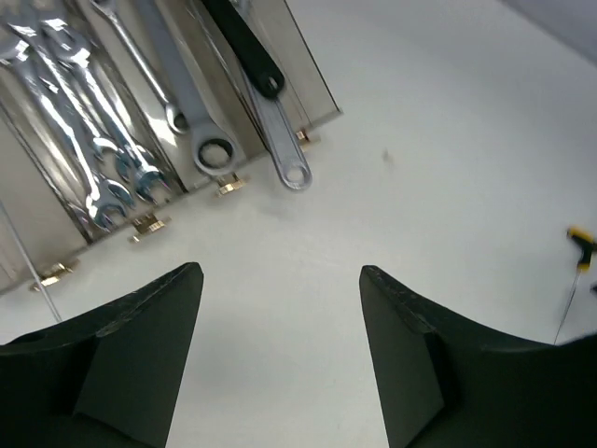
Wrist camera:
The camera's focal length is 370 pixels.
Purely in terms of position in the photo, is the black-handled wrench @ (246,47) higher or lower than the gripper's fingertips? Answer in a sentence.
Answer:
In the photo, the black-handled wrench @ (246,47) appears higher than the gripper's fingertips.
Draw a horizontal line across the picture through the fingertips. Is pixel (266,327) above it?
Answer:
No.
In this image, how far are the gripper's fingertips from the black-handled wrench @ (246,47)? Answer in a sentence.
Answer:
The black-handled wrench @ (246,47) lies roughly 23.3 cm from the fingertips.
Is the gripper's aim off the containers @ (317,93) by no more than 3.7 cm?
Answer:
No
